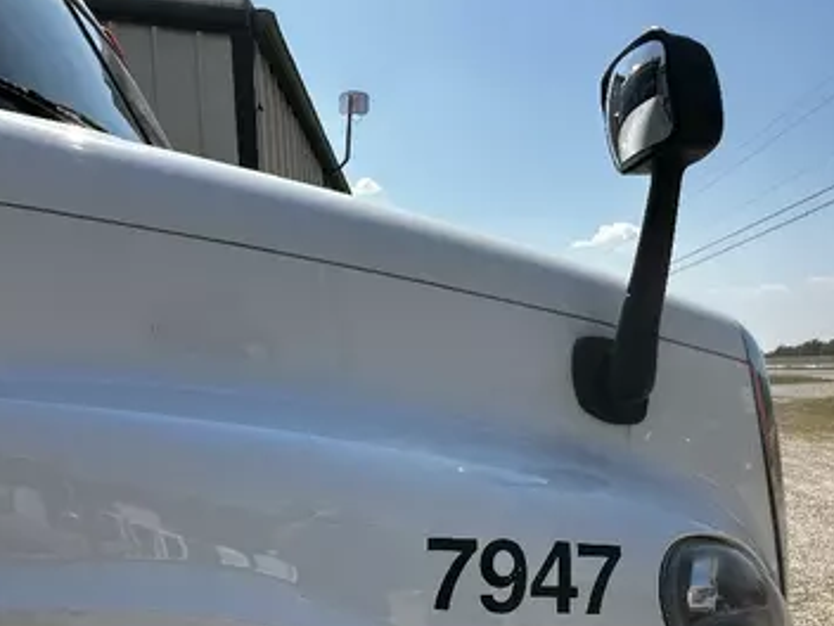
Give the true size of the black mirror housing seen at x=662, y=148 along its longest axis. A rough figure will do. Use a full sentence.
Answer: Tip to tip, the black mirror housing seen at x=662, y=148 measures about 2 feet.
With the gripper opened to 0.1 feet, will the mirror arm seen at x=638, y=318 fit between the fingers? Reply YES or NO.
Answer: NO
